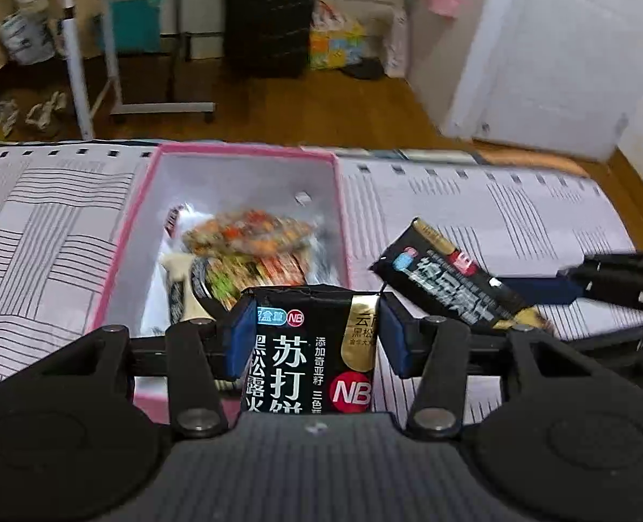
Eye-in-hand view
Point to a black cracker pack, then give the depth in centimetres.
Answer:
column 309, row 350, 14.7 cm
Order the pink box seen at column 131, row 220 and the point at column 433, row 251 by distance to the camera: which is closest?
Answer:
The point at column 433, row 251.
